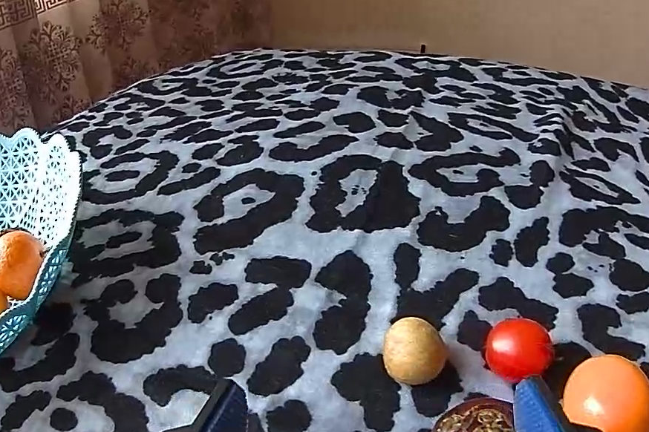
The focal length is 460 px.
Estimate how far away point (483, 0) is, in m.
1.363
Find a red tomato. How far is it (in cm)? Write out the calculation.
Position in the image: (518, 349)
Edge pixels: (485, 360), (550, 337)
Size in pixels = sqrt((550 - 485)**2 + (360 - 337)**2) = 69 px
Actual size ~ 2.8 cm
Distance from the camera = focal length * actual size / size in pixels = 460 * 2.8 / 69 = 18.7 cm
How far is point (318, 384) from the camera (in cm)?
18.7
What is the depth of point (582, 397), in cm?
15.0
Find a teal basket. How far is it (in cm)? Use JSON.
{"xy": [19, 181], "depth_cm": 25.6}
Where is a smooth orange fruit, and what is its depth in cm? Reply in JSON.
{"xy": [609, 392], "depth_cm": 14.5}
